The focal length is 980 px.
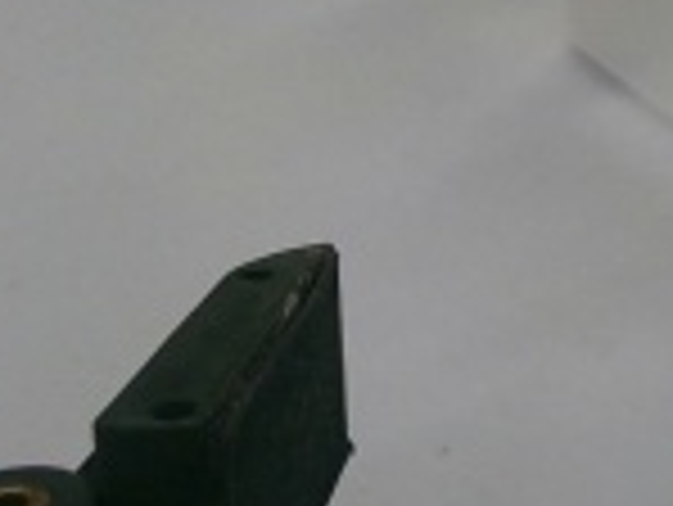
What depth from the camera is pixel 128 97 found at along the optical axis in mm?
275

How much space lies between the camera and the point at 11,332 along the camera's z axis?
222 mm

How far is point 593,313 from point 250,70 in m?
0.125

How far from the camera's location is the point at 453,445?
0.595ft

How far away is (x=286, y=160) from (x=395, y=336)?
0.063m

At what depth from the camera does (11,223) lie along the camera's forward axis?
24.7cm

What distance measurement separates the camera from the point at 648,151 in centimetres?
22.6

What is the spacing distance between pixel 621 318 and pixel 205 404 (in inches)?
5.36

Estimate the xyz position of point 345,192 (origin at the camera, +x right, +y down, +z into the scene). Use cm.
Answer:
(0.3, -1.4, 23.4)

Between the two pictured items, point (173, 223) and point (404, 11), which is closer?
point (173, 223)

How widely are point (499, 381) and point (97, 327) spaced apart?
0.086 metres

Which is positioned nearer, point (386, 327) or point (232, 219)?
point (386, 327)

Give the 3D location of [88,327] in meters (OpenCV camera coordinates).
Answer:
(-0.050, 0.016, 0.219)

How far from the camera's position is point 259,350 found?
0.274ft

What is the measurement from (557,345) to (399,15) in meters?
0.126

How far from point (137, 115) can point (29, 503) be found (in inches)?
8.01

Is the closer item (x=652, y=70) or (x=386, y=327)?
(x=386, y=327)

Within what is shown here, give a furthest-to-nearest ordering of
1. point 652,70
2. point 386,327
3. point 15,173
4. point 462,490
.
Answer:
point 15,173 > point 652,70 > point 386,327 > point 462,490

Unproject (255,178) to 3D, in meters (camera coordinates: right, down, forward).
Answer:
(-0.018, -0.018, 0.243)

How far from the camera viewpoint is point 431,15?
0.916 ft

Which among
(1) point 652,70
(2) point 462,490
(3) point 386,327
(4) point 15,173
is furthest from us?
(4) point 15,173

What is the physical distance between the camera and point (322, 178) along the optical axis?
239 mm

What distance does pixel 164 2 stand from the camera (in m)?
0.306
